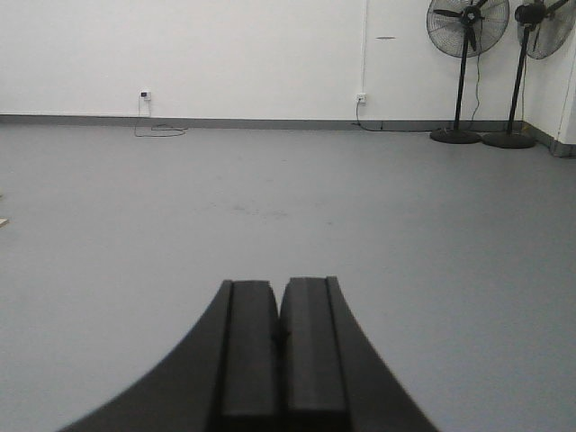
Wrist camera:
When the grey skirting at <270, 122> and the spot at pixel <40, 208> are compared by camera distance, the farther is the grey skirting at <270, 122>.
